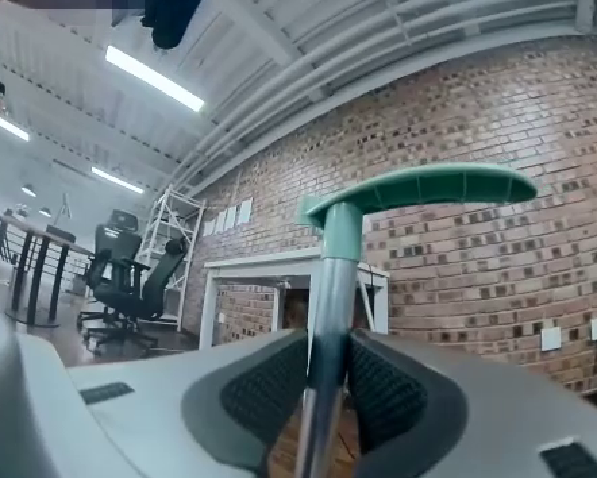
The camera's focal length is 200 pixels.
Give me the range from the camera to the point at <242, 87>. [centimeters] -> Looks like 205.2cm.
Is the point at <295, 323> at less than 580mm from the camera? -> No.
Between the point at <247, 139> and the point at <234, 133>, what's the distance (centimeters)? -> That's roughly 38.7cm.
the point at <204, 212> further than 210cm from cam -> Yes.
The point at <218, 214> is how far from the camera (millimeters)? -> The depth is 2579mm.
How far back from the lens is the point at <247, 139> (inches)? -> 105.3in.
